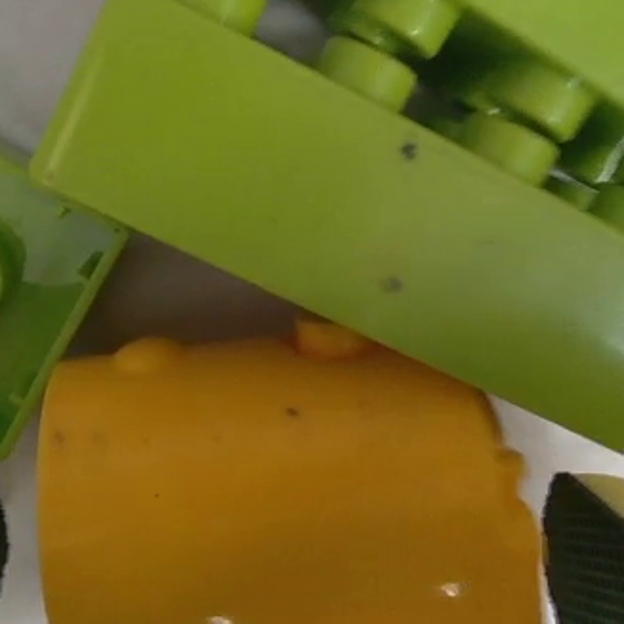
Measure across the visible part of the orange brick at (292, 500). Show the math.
Actual size ≈ 4.7 cm
Opposite edges: (40, 536), (521, 468)
Size in pixels = √((521 − 40)² + (536 − 468)²) = 486 px
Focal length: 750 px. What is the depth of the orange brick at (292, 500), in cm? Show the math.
Distance from the camera = focal length × actual size ÷ size in pixels = 750 × 4.7 ÷ 486 = 7.3 cm
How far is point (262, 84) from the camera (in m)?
0.06
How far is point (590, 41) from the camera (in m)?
0.07
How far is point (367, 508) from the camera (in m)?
0.07
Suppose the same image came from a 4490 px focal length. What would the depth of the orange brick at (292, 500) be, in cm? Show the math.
Distance from the camera = focal length × actual size ÷ size in pixels = 4490 × 4.7 ÷ 486 = 43.4 cm
